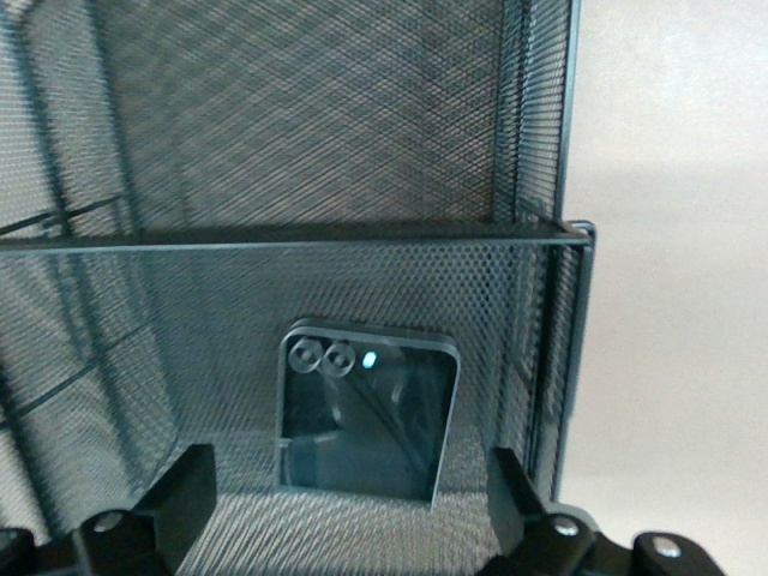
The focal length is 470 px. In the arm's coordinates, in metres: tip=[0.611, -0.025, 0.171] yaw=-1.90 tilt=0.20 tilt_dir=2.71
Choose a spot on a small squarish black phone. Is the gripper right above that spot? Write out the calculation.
Small squarish black phone: at (366, 414)
Going straight down, the gripper lands at: (361, 411)
Error right in the image ≈ 0.003 m
Error up in the image ≈ -0.001 m
Image right, in the arm's axes = (cos(yaw), sin(yaw)) = (cos(-1.90), sin(-1.90)) = (-0.323, -0.946)
Image up, in the arm's axes = (-sin(yaw), cos(yaw)) = (0.946, -0.323)
Move = error right · image right + error up · image up = 0.003 · (-0.323, -0.946) + (-0.001) · (0.946, -0.323) = (-0.002, -0.003) m
New position = tip + move = (0.611, -0.025) + (-0.002, -0.003) = (0.609, -0.028) m
Distance to move = √((-0.002)² + (-0.003)²) = 0.004 m
Lined up (within 0.02 m)? 0.004 < 0.02, so yes
